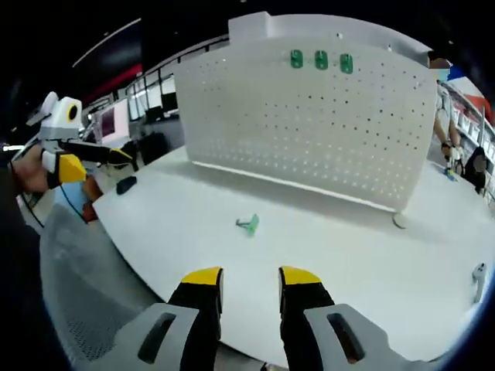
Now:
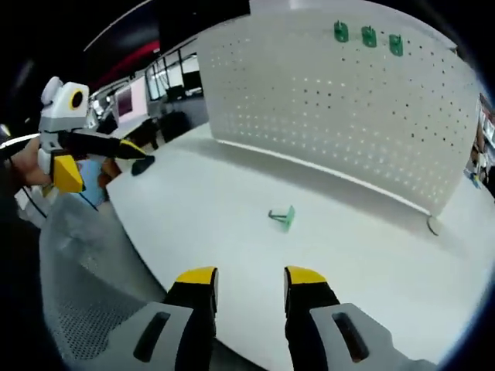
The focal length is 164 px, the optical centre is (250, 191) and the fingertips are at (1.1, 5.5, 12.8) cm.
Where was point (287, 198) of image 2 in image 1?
[252, 209]
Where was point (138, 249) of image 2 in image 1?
[126, 259]
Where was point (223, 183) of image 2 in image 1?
[198, 200]
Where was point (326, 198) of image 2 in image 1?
[286, 207]
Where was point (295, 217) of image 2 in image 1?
[259, 224]
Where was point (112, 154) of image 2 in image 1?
[104, 161]
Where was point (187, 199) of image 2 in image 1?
[167, 215]
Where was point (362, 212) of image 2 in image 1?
[321, 216]
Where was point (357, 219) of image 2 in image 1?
[316, 221]
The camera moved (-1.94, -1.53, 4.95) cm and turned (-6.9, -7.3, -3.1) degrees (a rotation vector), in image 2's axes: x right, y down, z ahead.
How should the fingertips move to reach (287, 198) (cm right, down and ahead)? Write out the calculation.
In image 1: (252, 209)
Lens distortion: too large to triangulate
Estimated depth ≈ 30.6 cm
Right of the camera = (x - centre x) × depth / focal length = (287 - 250) × 30.6 / 164 = 6.9 cm
Down from the camera = (y - centre y) × depth / focal length = (198 - 191) × 30.6 / 164 = 1.3 cm
From the fingertips = (right, down, depth) - fingertips = (6.9, 1.3, 30.6) - (1.1, 5.5, 12.8) = (5.8, -4.2, 17.8) cm
Would the fingertips close on that exact spot? no
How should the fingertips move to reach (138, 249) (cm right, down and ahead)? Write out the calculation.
In image 1: (126, 259)
Lens distortion: too large to triangulate
Estimated depth ≈ 23.8 cm
Right of the camera ≈ -20.8 cm
Down from the camera ≈ 10.7 cm
From the fingertips = (right, down, depth) - fingertips = (-20.8, 10.7, 23.8) - (1.1, 5.5, 12.8) = (-21.9, 5.2, 11.0) cm
Would the fingertips close on that exact spot? no
